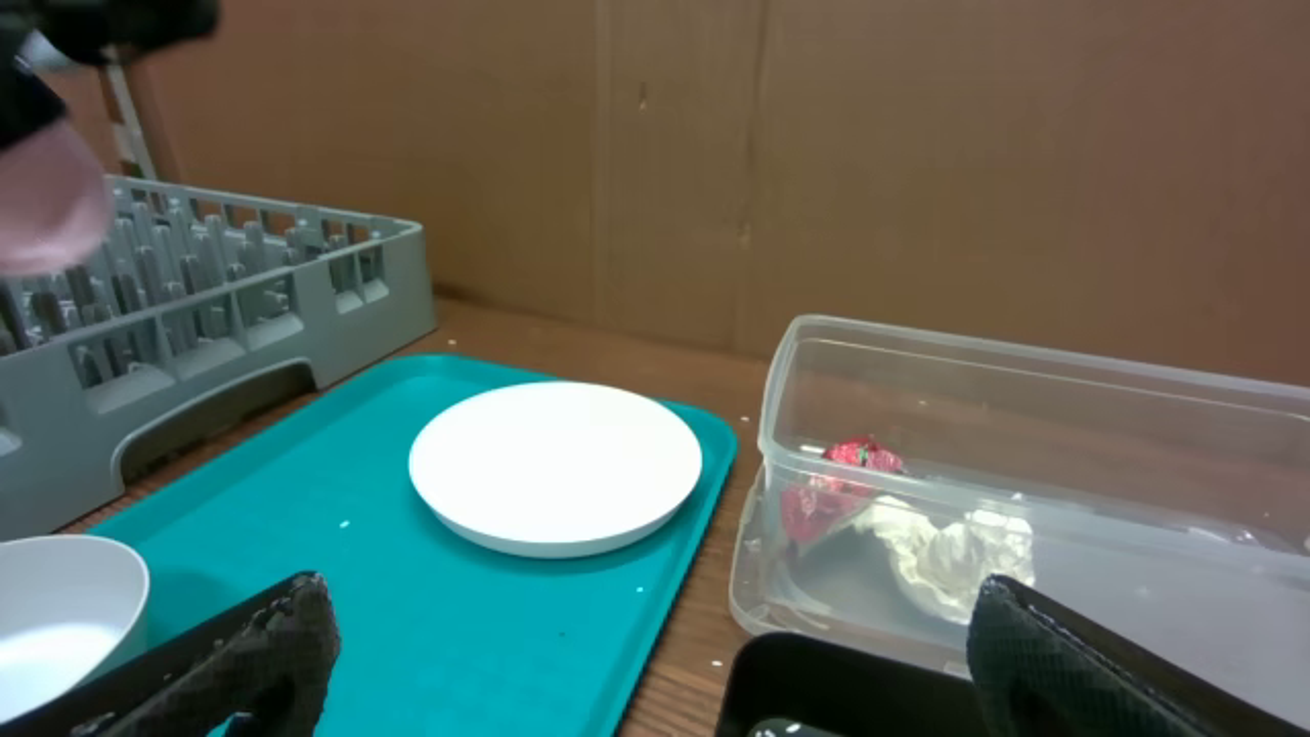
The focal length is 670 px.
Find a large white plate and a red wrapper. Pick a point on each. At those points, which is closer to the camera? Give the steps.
Large white plate: at (557, 461), depth ≈ 44.7 cm
Red wrapper: at (821, 502), depth ≈ 30.2 cm
Comparison: 30.2 < 44.7
Answer: red wrapper
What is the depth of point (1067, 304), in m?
0.53
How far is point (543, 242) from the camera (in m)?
0.68
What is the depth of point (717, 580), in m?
0.36
